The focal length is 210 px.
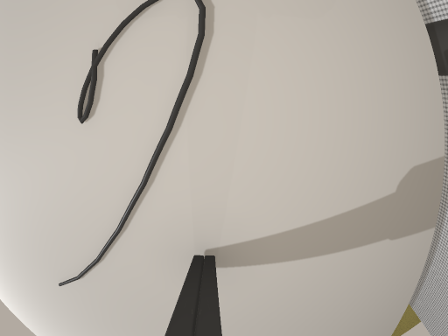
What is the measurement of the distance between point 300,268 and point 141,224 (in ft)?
0.376

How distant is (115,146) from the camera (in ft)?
0.344

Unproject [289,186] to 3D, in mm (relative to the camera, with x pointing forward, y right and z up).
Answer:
(112, 36, -10)

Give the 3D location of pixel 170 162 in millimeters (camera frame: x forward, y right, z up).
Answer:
(108, -28, 3)

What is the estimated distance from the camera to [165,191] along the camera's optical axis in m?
0.113

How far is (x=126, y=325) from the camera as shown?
0.163 metres

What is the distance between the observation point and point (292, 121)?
0.333 feet

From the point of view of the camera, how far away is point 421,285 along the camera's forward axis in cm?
36.0

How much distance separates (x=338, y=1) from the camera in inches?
3.11

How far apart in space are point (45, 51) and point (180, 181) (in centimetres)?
12.6

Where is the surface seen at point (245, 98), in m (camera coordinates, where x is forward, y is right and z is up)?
(0.098, 0.011, 0.034)

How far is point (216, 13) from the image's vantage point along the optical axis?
0.084 m

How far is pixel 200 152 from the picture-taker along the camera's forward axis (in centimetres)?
10.6

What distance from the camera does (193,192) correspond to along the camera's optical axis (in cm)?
11.3
